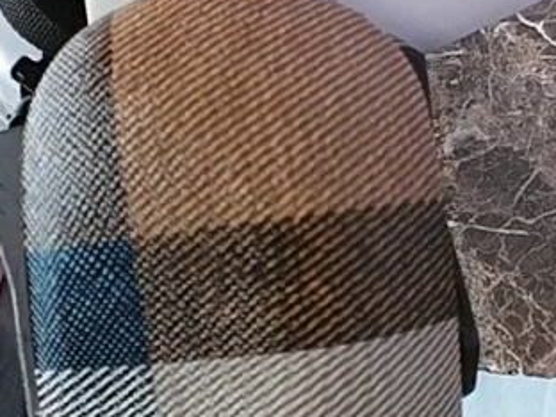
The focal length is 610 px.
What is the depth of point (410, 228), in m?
0.079
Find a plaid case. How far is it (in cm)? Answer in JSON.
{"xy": [241, 252], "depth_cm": 7.3}
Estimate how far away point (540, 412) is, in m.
0.296
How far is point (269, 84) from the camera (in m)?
0.078
